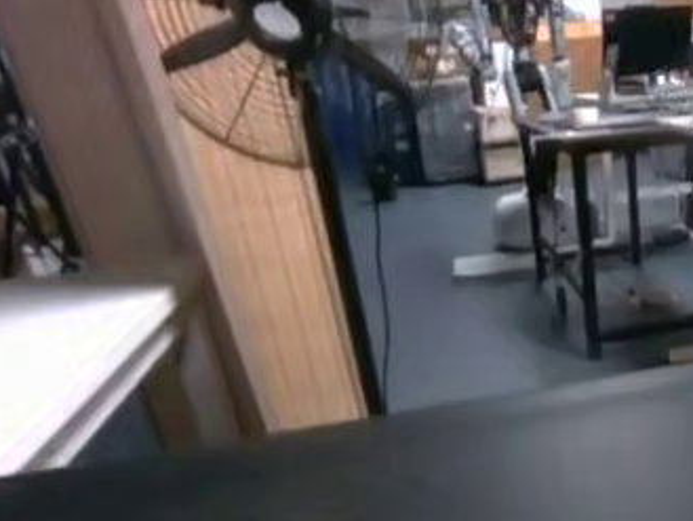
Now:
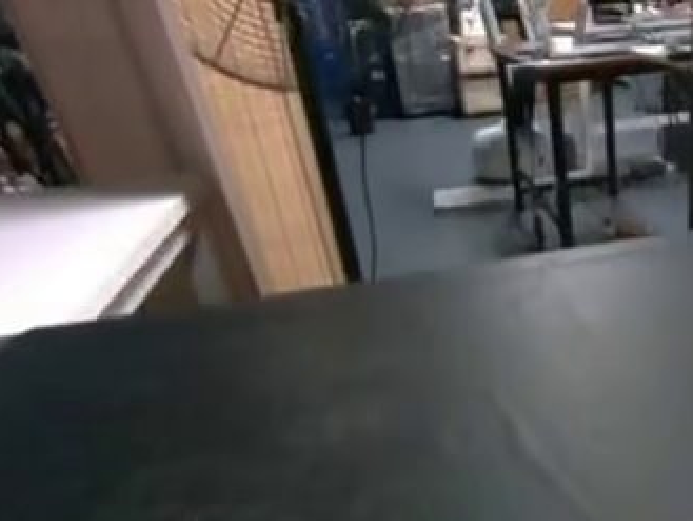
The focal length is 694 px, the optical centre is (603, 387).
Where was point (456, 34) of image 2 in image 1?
[479, 105]
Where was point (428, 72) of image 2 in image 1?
[451, 142]
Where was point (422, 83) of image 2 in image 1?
[445, 152]
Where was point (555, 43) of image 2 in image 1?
[579, 114]
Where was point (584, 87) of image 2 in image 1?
[607, 156]
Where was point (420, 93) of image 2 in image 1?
[443, 162]
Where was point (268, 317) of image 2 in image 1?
[234, 475]
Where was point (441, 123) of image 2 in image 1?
[463, 190]
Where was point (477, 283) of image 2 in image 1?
[504, 427]
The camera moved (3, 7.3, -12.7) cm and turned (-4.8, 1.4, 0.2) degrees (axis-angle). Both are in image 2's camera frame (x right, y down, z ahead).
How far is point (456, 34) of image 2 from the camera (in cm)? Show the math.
In image 1: (479, 105)
Lens distortion: small
With the camera's turn undone = (479, 105) rotated by (4.8, -1.4, -0.2) degrees = (455, 34)
Shift in x = 455 - 456 = -1 px, too small to triangulate
Depth by eye ≈ 572.4 cm
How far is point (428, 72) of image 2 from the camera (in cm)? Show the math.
In image 1: (451, 142)
Lens distortion: small
With the camera's turn undone = (451, 142) rotated by (4.8, -1.4, -0.2) degrees = (427, 73)
Shift in x = 427 - 428 = -1 px, too small to triangulate
Depth by eye ≈ 588.6 cm
